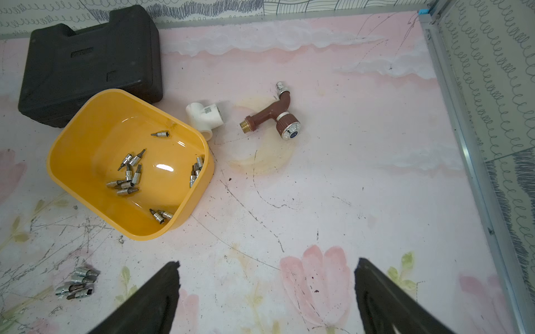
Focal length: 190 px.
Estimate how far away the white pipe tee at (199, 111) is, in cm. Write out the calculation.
Actual size ~ 6.1 cm
Edges: (190, 103), (217, 127)
Size in the image = sqrt((217 - 190)**2 + (127 - 103)**2) = 36 px
Depth = focal length * actual size / size in the image = 190 * 6.1 / 36 = 32.2 cm
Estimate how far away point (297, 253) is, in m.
0.288
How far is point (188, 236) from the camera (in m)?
0.306
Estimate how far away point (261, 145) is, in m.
0.341
